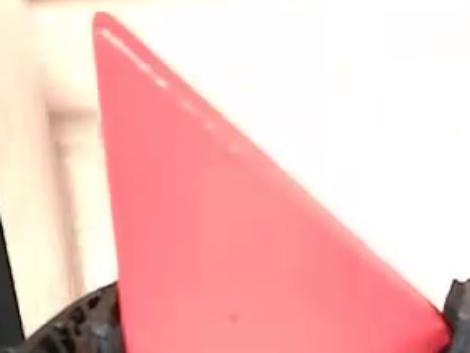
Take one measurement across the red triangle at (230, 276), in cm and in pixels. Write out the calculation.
Physical span: about 3.8 cm
Opposite edges: (119, 289), (379, 260)
Apparent span = sqrt((379 - 119)^2 + (289 - 260)^2) = 262 px
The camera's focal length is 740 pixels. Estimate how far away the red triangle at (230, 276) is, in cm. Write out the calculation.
Depth = focal length * physical span / apparent span = 740 * 3.8 / 262 = 10.7 cm
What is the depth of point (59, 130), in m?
0.145
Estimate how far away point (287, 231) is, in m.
0.103
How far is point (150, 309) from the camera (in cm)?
11.0
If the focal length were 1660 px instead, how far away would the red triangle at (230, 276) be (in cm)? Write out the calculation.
Depth = focal length * physical span / apparent span = 1660 * 3.8 / 262 = 24.1 cm
